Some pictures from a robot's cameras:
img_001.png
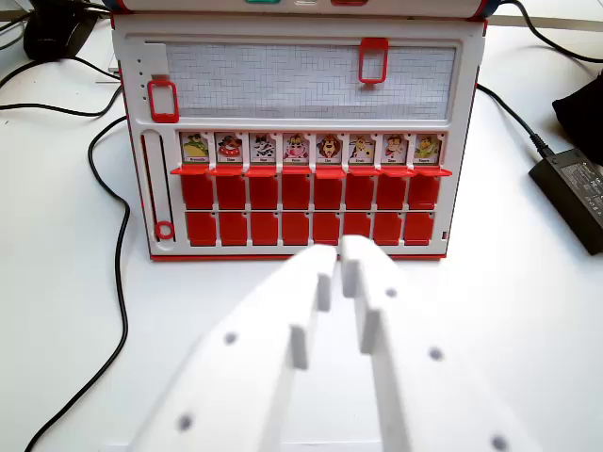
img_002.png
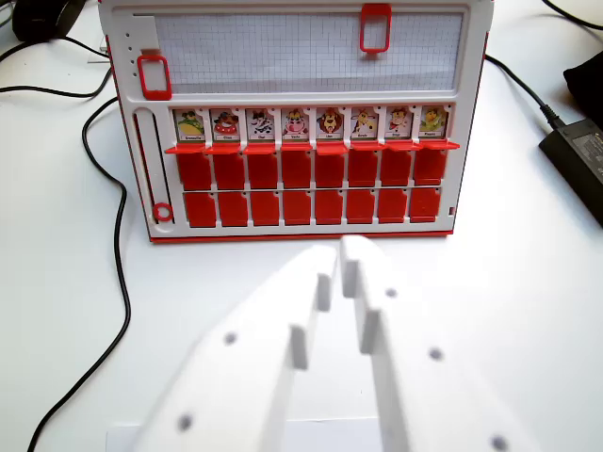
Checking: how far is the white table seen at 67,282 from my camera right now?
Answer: 314 millimeters.
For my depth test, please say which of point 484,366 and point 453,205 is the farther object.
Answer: Point 453,205.
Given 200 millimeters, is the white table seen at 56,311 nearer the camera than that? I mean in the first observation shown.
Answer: Nope.
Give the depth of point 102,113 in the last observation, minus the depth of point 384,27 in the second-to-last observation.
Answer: 137 millimeters.
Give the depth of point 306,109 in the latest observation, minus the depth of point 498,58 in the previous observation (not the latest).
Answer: -230 millimeters.
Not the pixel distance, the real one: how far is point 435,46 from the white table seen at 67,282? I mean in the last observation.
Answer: 396 millimeters.
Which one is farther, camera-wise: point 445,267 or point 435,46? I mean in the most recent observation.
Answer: Point 445,267.
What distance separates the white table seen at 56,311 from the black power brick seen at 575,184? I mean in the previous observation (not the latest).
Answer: 563 millimeters.
